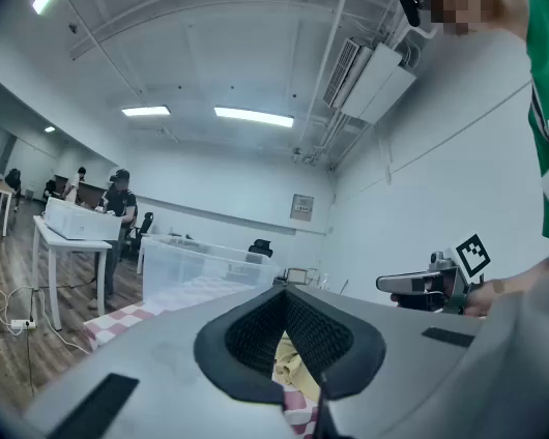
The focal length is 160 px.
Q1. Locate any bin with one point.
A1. [200, 260]

